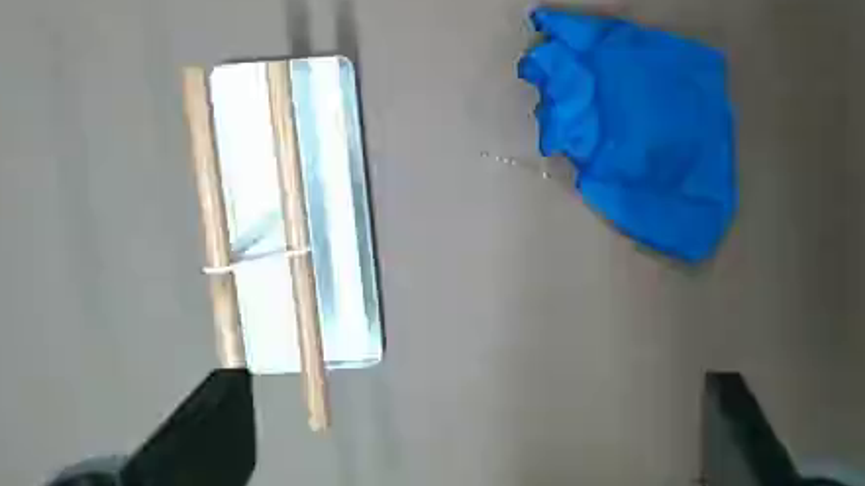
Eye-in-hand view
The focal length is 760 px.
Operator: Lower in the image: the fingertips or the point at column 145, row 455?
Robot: In the image, the point at column 145, row 455 appears lower than the fingertips.
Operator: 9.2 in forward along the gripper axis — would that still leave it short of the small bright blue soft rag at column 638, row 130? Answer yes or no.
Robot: yes
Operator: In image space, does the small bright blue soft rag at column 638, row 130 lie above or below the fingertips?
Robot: The small bright blue soft rag at column 638, row 130 appears above the fingertips in the picture.
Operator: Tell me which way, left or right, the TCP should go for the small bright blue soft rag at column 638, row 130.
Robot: That's right.
